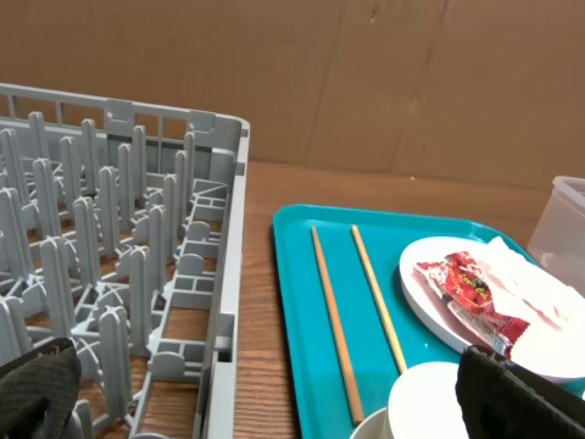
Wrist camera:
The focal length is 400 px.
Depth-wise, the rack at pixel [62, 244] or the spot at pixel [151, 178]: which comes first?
rack at pixel [62, 244]
